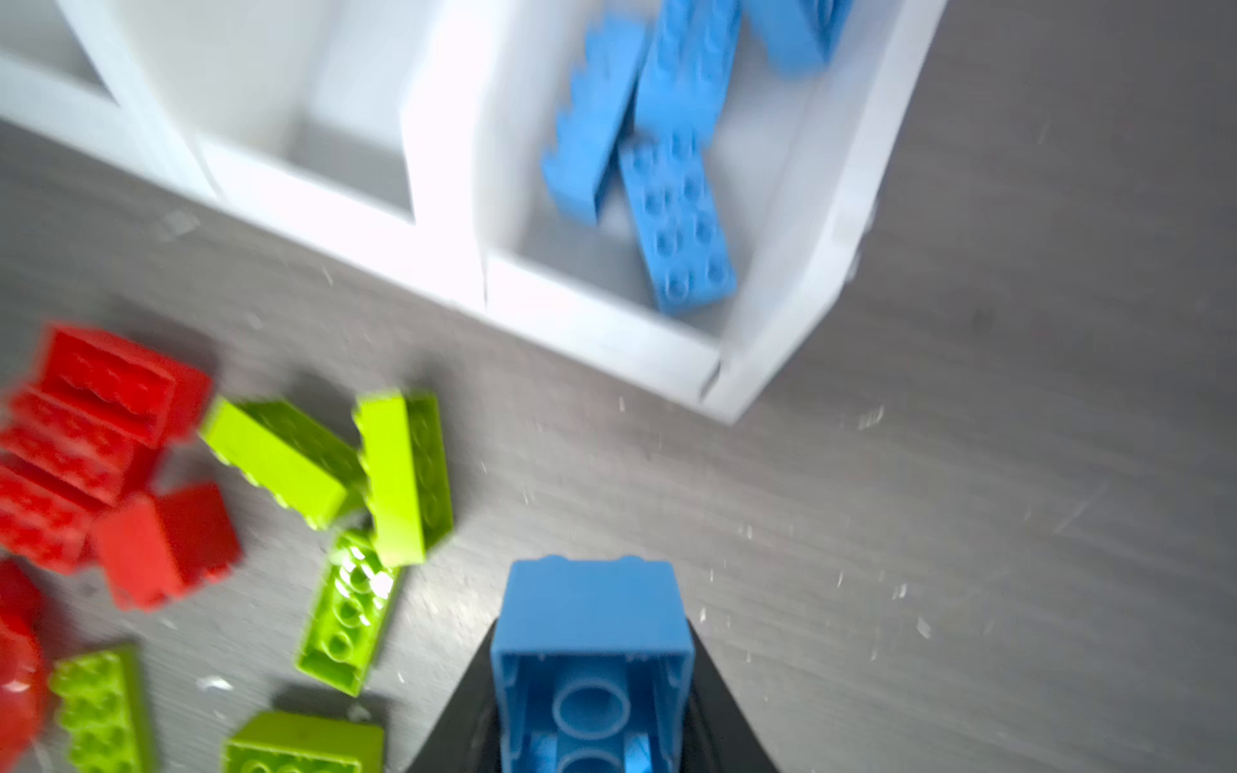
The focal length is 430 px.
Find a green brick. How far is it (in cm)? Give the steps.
Position in the image: (290, 457)
Endpoints: (215, 403), (359, 507)
Apparent size = sqrt((359 - 215)^2 + (507 - 403)^2) = 178 px
Actual size ≈ 7.2 cm
Distance = focal length * actual size / apparent size = 430 * 7.2 / 178 = 17.4 cm
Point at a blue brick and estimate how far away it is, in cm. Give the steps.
Position in the image: (693, 280)
Endpoints: (638, 232), (716, 211)
Apparent size = sqrt((716 - 638)^2 + (232 - 211)^2) = 81 px
Actual size ≈ 3.1 cm
Distance = focal length * actual size / apparent size = 430 * 3.1 / 81 = 16.5 cm
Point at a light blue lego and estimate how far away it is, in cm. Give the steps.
Position in the image: (685, 76)
Endpoints: (647, 58), (730, 75)
Apparent size = sqrt((730 - 647)^2 + (75 - 58)^2) = 85 px
Actual size ≈ 3.1 cm
Distance = focal length * actual size / apparent size = 430 * 3.1 / 85 = 15.7 cm
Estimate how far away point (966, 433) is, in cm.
18.9
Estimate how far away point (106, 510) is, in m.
0.207
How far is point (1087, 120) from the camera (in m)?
0.185
